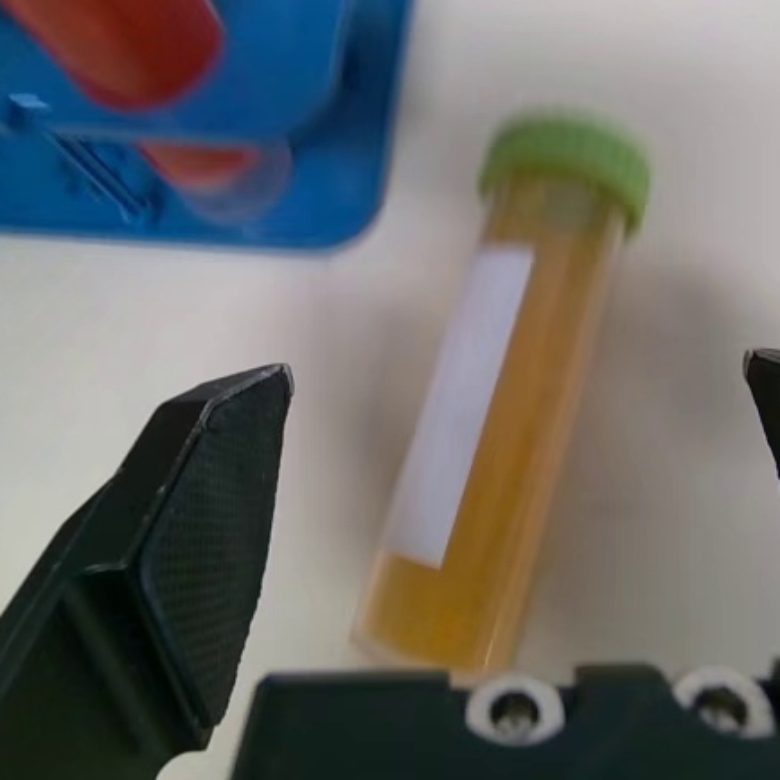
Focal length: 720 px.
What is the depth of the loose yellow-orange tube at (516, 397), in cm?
12.8
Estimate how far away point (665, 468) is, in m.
0.14
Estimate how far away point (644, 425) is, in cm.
13.8
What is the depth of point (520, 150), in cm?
13.4
